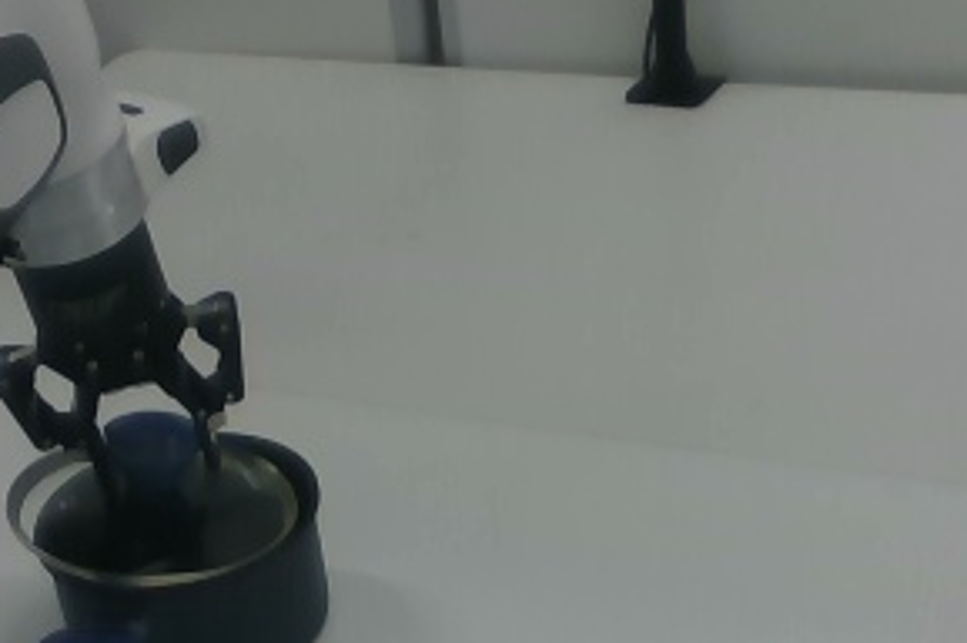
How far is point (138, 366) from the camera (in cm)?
110.7
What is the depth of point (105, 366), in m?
1.114
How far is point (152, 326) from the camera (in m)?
1.101
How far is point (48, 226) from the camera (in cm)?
101.4
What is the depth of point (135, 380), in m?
1.123
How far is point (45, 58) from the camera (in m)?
0.960
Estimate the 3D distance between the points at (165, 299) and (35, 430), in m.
0.111
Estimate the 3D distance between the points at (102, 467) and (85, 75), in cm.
25.4
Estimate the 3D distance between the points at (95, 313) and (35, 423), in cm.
10.0
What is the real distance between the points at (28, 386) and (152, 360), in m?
0.071
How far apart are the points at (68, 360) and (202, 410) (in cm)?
8.2
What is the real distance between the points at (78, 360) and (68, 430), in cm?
5.3
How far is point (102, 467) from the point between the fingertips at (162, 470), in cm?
3.8
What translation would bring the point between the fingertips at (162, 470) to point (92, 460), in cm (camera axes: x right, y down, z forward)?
-3.7, -0.5, -2.5
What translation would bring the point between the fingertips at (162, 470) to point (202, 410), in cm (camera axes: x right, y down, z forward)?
2.7, -3.3, -4.0
